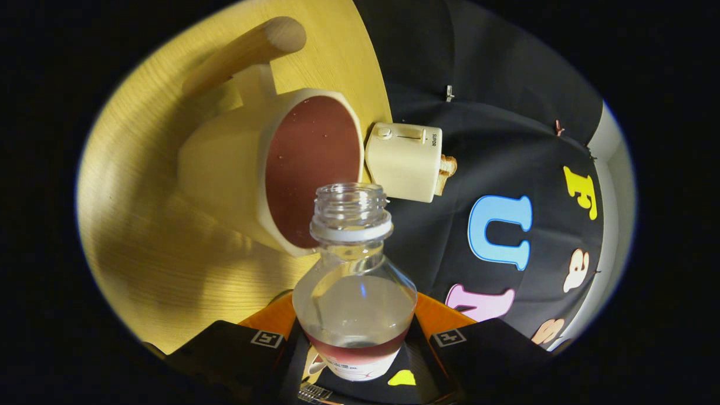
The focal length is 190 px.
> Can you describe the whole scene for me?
A clear, open plastic bottle is held in a gripper in front of a pale container with a handle and a reddish-brown inside. Behind it is a small cream toaster with what looks like bread in it. Colourful letters are set against black fabric on the right, and a light wood surface is on the left.
> Compute the depth of the point at <327, 243> in camera coordinates. Answer in inches. Round it. Format: JSON
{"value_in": 3}
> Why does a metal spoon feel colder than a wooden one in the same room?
Metal conducts heat away from your hand faster than wood does.
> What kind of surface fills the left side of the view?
A light wood-grain surface
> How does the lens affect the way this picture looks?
It is a wide fisheye view, with curved edges and a black border around the round image.
